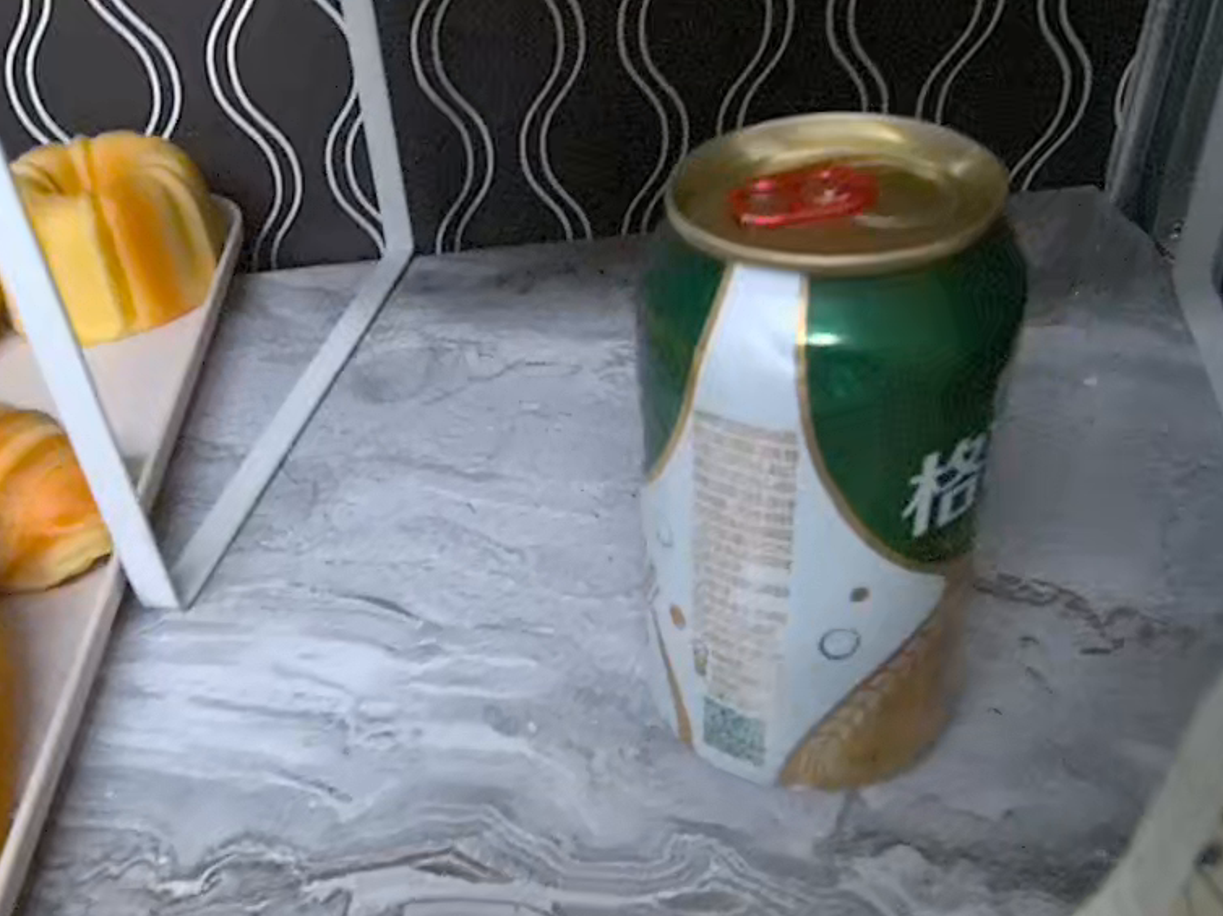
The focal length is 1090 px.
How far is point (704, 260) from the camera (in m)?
0.173
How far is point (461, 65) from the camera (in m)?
0.436
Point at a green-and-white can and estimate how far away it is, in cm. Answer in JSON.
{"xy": [829, 443], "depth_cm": 17.3}
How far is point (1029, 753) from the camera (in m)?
0.236
